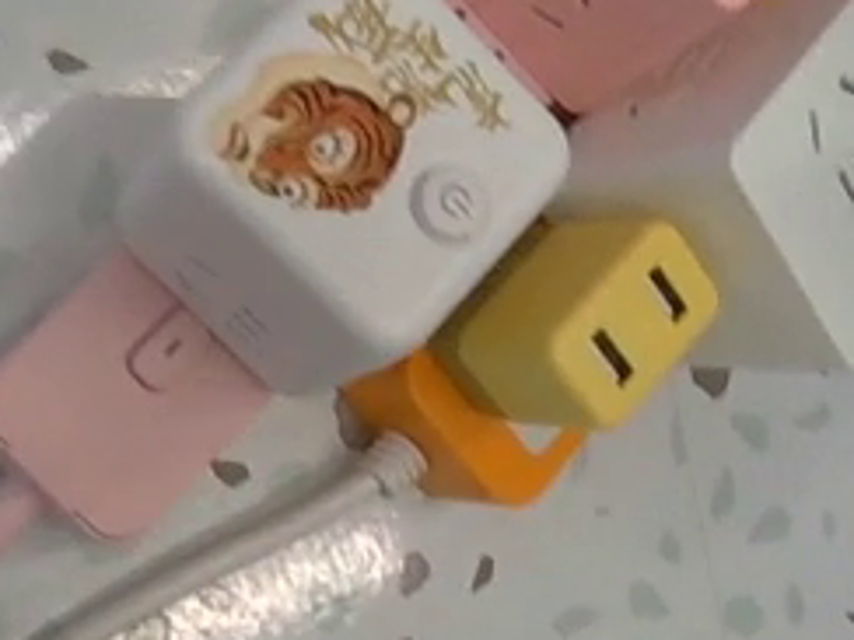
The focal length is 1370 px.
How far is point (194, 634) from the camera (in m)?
0.316
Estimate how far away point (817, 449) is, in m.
0.396
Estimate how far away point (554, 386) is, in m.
0.269
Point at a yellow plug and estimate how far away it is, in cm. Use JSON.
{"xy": [589, 313], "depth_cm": 26.3}
